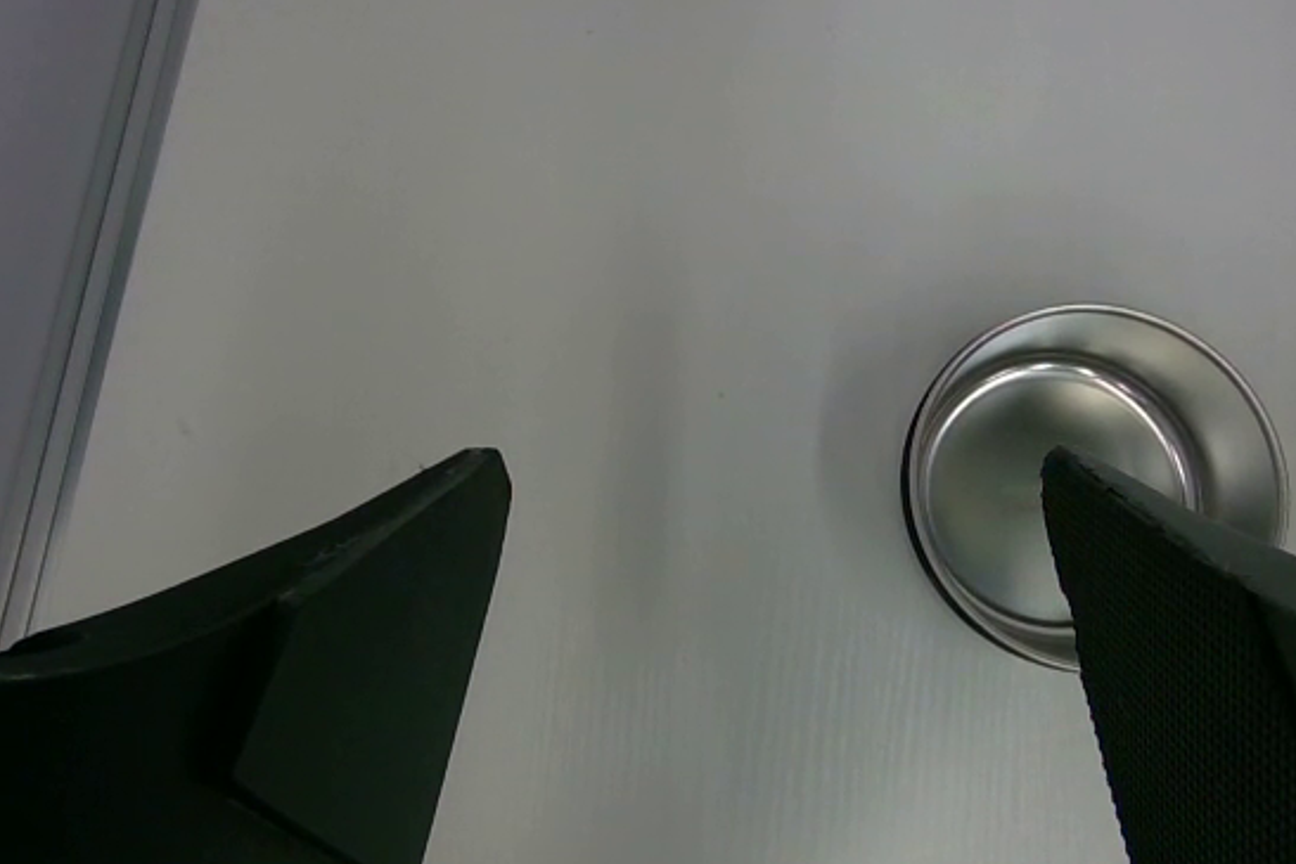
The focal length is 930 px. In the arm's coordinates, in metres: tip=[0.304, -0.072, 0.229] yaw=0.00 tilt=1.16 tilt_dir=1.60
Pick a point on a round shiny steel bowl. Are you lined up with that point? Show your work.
Round shiny steel bowl: pixel (1110, 384)
Going straight down, the gripper lands at: (803, 563)
Gap right in the picture ≈ 0.117 m
Gap up in the picture ≈ 0.066 m
Picture right, in the arm's axes = (cos(yaw), sin(yaw)) = (cos(0.00), sin(0.00)) = (1.000, 0.000)
Picture up, in the arm's axes = (-sin(yaw), cos(yaw)) = (0.000, 1.000)
Move = gap right · picture right + gap up · picture up = 0.117 · (1.000, 0.000) + 0.066 · (0.000, 1.000) = (0.117, 0.066) m
New position = tip + move = (0.304, -0.072) + (0.117, 0.066) = (0.421, -0.006) m
Length of the move = √(0.117² + 0.066²) = 0.134 m
Lined up (within 0.02 m)? 0.134 ≥ 0.02, so no
